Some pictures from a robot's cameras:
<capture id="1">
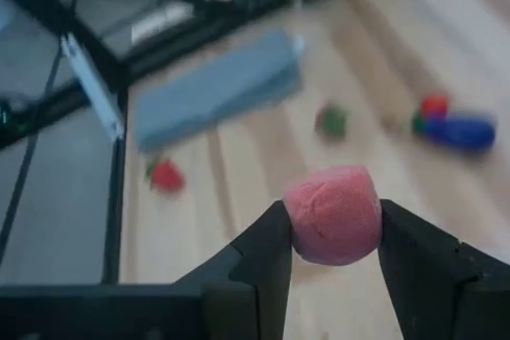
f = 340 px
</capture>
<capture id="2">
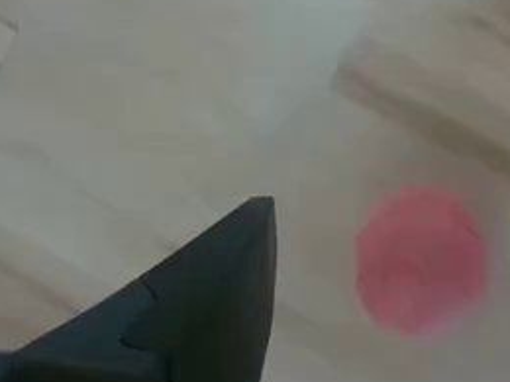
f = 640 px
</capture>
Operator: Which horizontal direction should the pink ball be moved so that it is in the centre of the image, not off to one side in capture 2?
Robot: left
